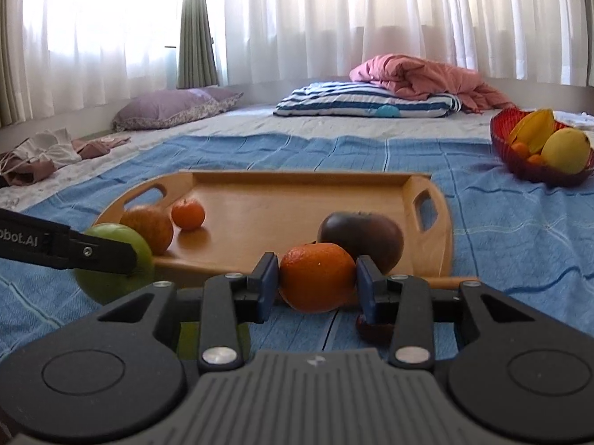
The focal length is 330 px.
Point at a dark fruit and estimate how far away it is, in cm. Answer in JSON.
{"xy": [374, 235], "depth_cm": 21.9}
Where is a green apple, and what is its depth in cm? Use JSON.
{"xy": [103, 287], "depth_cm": 16.4}
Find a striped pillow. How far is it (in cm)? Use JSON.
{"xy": [334, 98], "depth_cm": 121.5}
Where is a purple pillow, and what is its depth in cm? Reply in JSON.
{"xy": [169, 107], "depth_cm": 132.6}
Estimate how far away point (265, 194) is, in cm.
42.9
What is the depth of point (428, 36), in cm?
154.6
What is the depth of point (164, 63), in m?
1.596
